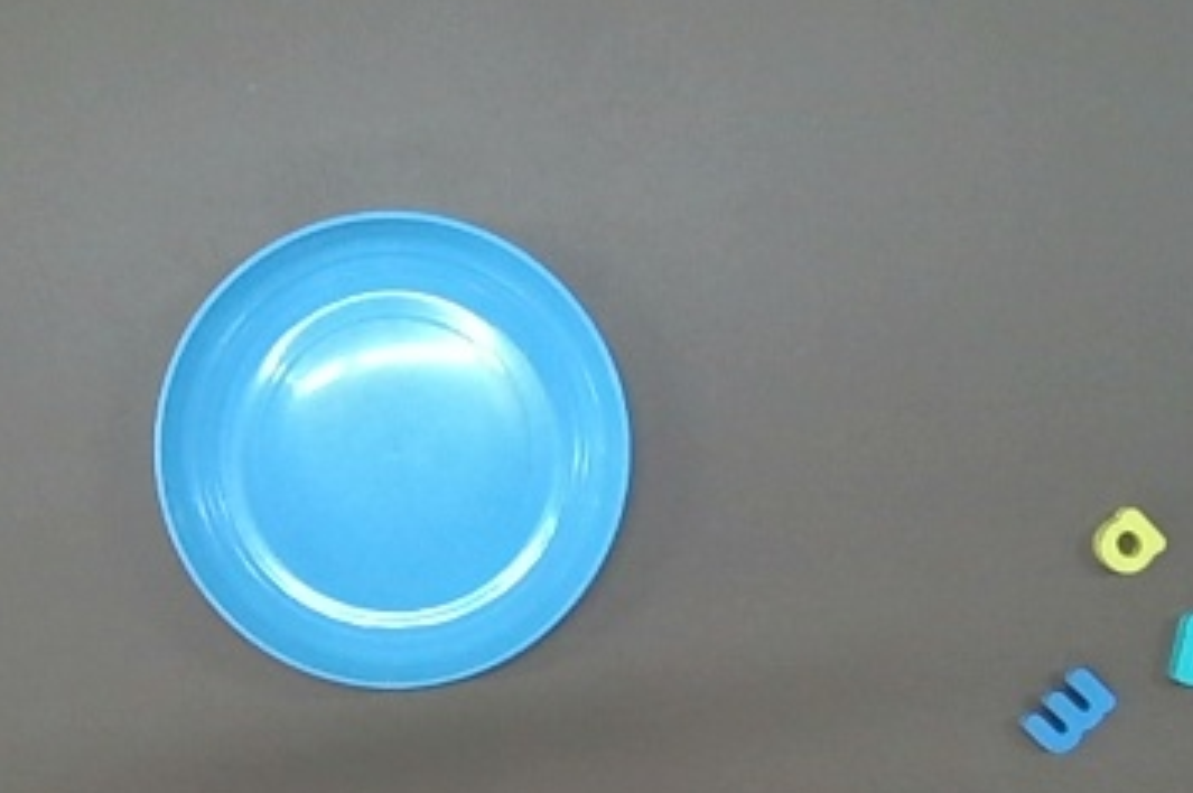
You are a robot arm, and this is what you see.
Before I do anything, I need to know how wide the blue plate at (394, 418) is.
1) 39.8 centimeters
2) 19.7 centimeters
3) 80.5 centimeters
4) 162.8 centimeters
2
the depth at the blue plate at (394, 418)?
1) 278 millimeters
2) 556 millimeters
2
